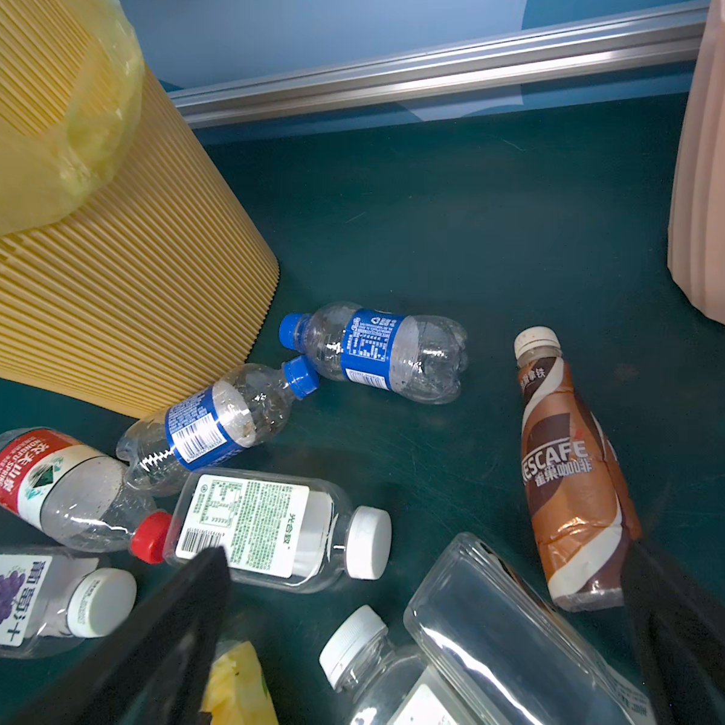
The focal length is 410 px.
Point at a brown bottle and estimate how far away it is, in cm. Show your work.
Pixel: (583, 515)
Opposite edges: (523, 480), (616, 455)
Size in pixels = sqrt((616 - 523)^2 + (480 - 455)^2) = 96 px
Actual size: about 5.4 cm
Distance from the camera = focal length * actual size / size in pixels = 410 * 5.4 / 96 = 23.1 cm
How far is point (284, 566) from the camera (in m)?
0.26
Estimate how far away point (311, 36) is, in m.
0.43
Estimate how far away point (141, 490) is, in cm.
31.5
